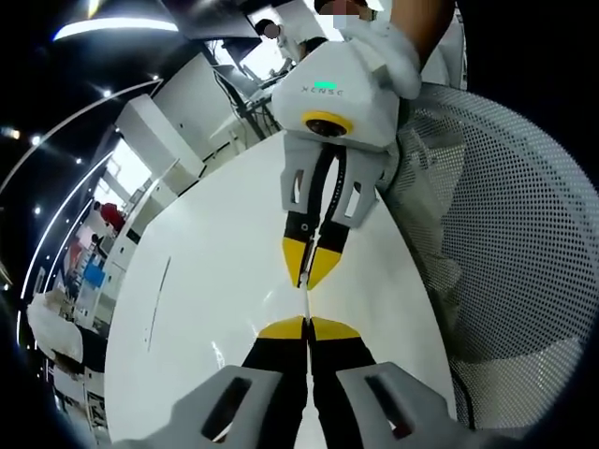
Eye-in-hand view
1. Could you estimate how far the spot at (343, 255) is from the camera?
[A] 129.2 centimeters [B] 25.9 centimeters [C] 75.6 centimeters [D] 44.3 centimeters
[B]
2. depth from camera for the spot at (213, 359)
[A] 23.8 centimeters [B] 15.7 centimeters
[A]
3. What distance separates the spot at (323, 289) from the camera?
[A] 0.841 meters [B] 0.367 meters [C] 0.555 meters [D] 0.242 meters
[D]
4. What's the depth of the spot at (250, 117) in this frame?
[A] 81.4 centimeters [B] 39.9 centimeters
[A]
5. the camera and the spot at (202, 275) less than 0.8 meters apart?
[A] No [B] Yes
[B]
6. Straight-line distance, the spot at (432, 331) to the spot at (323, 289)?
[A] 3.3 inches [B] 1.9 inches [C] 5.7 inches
[C]
